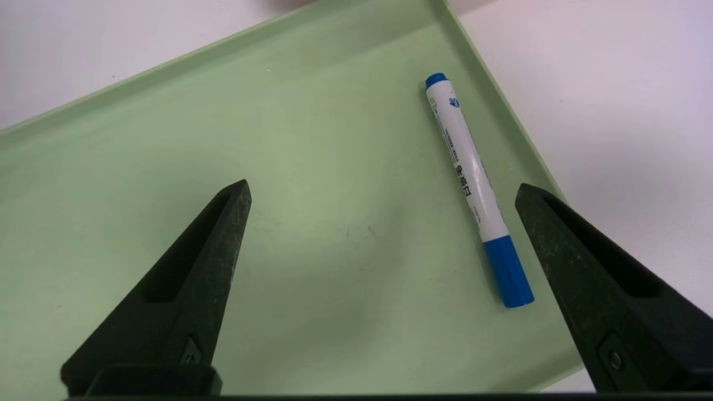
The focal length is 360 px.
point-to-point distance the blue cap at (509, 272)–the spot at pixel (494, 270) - 0.8 centimeters.
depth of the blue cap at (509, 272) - 19.6 centimeters.
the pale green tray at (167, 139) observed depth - 23.2 centimeters.
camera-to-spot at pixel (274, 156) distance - 22.8 centimeters.
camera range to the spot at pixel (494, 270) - 20.2 centimeters.
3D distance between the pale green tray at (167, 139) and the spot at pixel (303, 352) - 15.9 centimeters.
